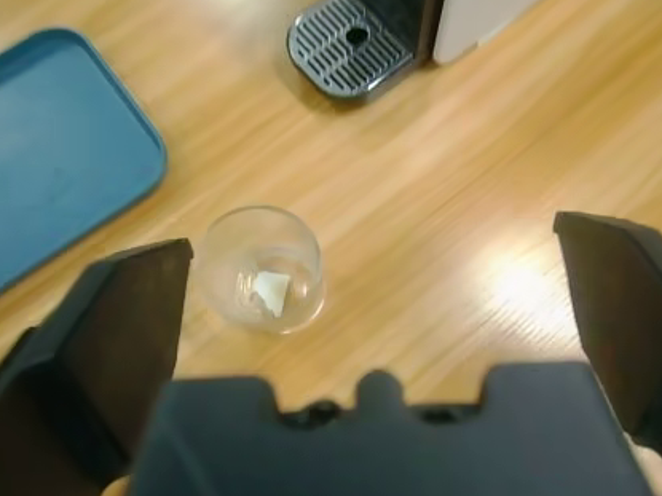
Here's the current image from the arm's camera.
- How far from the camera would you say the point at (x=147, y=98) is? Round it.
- roughly 40 cm
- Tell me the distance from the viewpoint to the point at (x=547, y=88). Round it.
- roughly 38 cm
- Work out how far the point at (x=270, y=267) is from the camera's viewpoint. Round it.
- roughly 36 cm
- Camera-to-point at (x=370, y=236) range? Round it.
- roughly 36 cm
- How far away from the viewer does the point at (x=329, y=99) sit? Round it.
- roughly 39 cm
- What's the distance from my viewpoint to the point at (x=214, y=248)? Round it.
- roughly 36 cm
